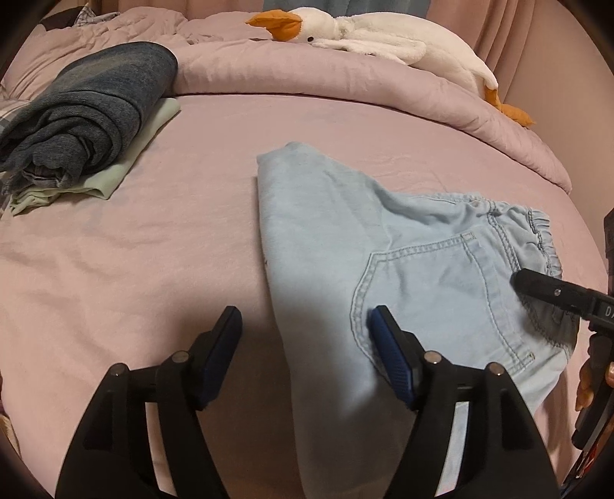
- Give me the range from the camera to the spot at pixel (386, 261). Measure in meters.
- Roughly 0.129 meters from the viewpoint.
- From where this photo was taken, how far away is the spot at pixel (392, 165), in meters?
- The spot at pixel (392, 165) sits about 0.214 meters away.
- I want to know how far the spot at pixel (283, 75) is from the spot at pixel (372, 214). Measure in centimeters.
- I get 25.4 centimeters.
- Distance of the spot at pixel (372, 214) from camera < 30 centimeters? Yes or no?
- yes
